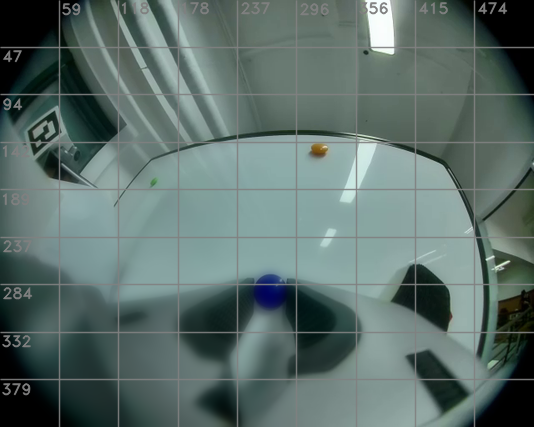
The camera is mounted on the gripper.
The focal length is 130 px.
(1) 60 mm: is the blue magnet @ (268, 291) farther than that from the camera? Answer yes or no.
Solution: Yes.
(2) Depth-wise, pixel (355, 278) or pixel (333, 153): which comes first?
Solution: pixel (355, 278)
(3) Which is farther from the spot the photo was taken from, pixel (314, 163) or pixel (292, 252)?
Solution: pixel (314, 163)
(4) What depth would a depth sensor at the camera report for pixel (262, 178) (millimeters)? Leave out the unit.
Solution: 190
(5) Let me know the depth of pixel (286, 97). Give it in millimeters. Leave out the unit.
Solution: 1202
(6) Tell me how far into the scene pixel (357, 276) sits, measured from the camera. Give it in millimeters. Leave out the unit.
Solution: 95
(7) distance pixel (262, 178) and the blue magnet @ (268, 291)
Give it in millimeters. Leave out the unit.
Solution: 154
